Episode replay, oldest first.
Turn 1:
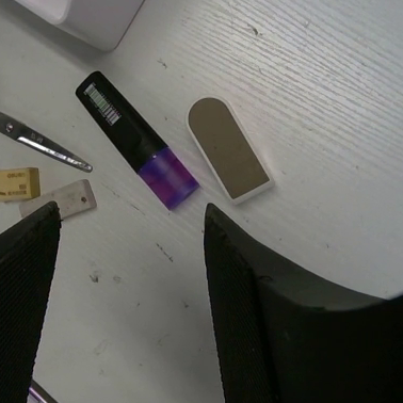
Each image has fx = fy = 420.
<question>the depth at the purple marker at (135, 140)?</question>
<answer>27.1 centimetres</answer>
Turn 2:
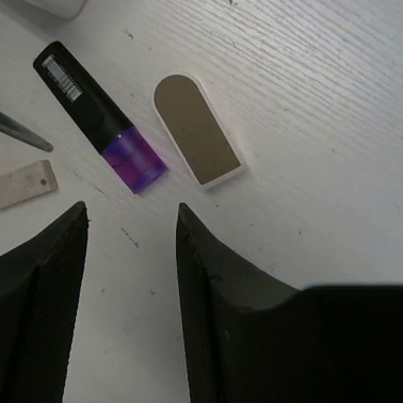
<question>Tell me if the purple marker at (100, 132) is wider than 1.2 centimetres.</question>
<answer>yes</answer>
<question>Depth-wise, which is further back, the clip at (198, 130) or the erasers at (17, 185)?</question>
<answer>the erasers</answer>
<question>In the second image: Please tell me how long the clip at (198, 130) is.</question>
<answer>6.1 centimetres</answer>
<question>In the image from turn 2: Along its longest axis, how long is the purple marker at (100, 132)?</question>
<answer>10.6 centimetres</answer>
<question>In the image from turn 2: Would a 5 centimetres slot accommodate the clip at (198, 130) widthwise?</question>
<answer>yes</answer>
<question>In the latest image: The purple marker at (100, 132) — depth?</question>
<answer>24.8 centimetres</answer>
